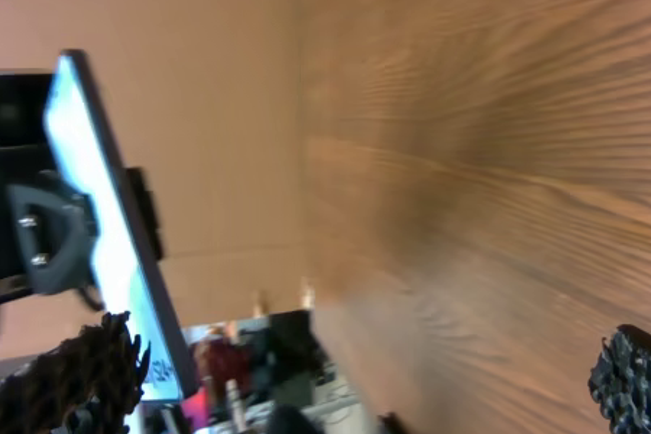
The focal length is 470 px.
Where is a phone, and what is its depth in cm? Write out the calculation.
Location: (77, 128)
Opposite edges: (56, 69), (171, 400)
Apparent span = sqrt((171 - 56)**2 + (400 - 69)**2) = 350 px
Physical span ~ 15.3 cm
Distance from the camera = focal length * physical span / apparent span = 470 * 15.3 / 350 = 20.5 cm
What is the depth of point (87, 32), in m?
0.781
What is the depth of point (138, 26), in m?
0.809
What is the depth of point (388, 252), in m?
0.619
